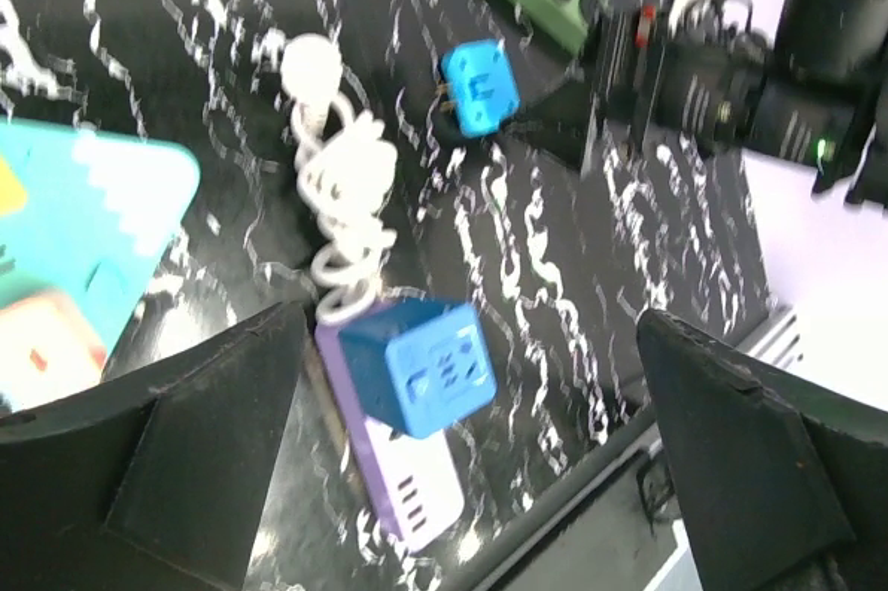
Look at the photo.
(1) Determine if the end effector, advanced 2.8in along its pointing direction, would still be short of the strip at 410,492.
Solution: No.
(2) Is the strip at 410,492 positioned to the left or right of the gripper in this frame? Tell me briefly.
Solution: Left, judging by the image.
